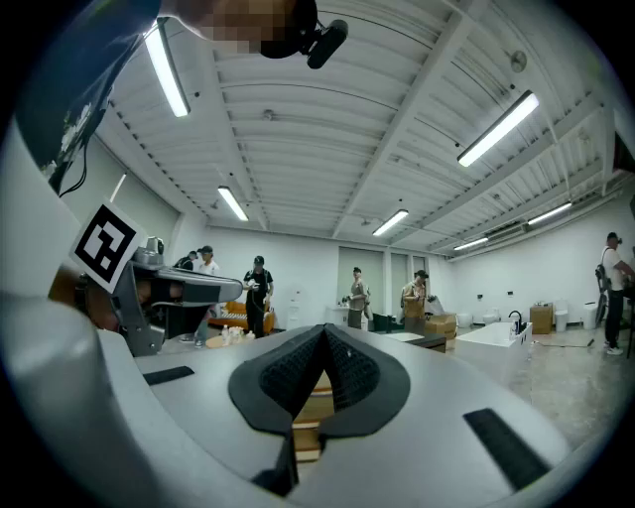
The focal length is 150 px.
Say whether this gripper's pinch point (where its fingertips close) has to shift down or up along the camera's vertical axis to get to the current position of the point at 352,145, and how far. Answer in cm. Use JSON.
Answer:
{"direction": "up", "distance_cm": 140.2}

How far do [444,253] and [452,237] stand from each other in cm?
140.5

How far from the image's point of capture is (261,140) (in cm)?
154.2

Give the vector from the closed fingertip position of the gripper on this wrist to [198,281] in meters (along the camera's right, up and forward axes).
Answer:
(-0.117, 0.026, 0.015)

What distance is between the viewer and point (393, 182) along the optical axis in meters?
2.139

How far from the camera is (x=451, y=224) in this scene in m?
3.099

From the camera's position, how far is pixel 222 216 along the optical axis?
147.33 inches

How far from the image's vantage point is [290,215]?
11.599 feet

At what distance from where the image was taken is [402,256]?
4.833m

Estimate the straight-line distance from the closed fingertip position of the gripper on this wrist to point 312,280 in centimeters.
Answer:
394.8

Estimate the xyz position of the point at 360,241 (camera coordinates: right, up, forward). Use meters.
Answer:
(1.045, 0.377, 4.352)

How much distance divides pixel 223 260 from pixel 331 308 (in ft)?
10.447

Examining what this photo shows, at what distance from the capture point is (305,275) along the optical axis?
13.093 feet

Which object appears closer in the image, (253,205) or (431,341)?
(431,341)

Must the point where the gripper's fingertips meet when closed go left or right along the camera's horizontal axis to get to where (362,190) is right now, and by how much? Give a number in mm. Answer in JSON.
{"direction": "right", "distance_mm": 580}

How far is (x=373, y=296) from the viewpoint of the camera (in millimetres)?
4269

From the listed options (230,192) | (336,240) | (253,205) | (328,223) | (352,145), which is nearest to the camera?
(352,145)

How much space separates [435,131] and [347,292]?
12.807ft

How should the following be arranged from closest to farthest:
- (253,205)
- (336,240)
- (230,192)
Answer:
(230,192), (253,205), (336,240)

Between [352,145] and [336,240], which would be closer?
[352,145]

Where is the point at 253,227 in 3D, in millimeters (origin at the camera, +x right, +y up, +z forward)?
(-2007, 747, 3938)

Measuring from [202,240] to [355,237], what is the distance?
450.3cm

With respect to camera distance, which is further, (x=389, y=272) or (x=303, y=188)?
(x=389, y=272)

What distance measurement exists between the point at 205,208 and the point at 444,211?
563.6 cm

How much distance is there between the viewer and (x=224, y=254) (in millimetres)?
3727

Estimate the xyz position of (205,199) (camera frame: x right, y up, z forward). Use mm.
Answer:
(-2832, 1294, 2904)

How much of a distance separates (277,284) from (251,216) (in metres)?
1.923
